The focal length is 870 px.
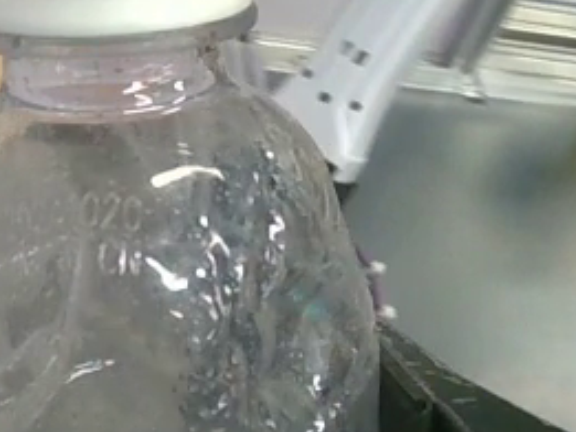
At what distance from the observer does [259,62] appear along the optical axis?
2.662ft

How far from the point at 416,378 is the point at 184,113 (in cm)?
4.6

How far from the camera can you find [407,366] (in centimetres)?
11.6

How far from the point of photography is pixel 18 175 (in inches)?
3.48

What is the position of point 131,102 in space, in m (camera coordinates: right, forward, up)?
(-0.016, 0.088, 0.012)

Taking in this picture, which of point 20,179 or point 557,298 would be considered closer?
point 20,179

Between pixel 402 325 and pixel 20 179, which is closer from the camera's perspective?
pixel 20 179

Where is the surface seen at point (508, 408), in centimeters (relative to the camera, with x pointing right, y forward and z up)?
(2.5, 10.4, -2.2)

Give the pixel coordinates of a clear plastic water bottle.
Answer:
[131,349]

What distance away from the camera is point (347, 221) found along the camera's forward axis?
706mm

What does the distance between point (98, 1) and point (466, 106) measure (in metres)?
0.802

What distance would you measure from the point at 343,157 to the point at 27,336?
1.371ft

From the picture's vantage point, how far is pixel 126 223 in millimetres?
86

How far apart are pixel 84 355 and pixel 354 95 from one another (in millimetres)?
419

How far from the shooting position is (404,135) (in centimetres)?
80.1

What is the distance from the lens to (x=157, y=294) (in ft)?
0.278

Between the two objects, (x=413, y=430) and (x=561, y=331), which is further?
(x=561, y=331)

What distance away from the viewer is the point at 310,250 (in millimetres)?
98
